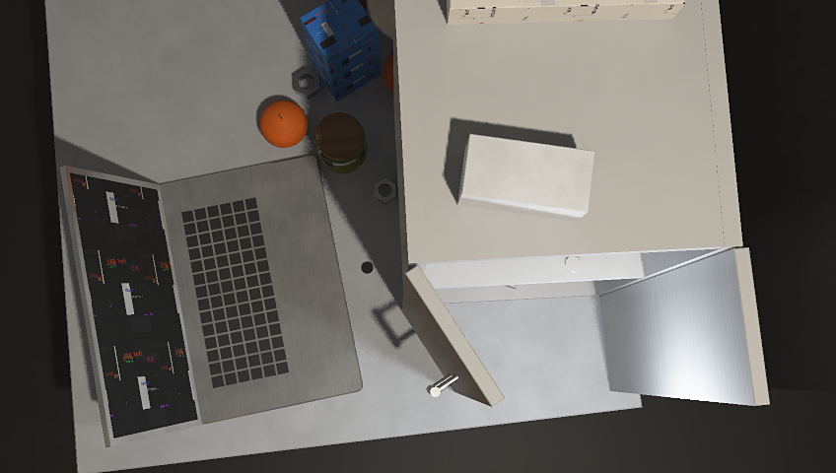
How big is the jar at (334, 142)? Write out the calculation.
Actual size ≈ 7.1 cm
Edge pixels: (314, 142), (365, 142)
Size in pixels = 365 - 314 = 51 px
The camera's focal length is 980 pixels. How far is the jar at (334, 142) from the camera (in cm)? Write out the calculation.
Distance = focal length · actual size / size in pixels = 980 · 7.1 / 51 = 136.4 cm
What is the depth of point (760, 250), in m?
1.65
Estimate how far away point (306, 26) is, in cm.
129.4
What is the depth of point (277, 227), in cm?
144.5
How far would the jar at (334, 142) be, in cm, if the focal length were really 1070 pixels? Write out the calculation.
Distance = focal length · actual size / size in pixels = 1070 · 7.1 / 51 = 149.0 cm
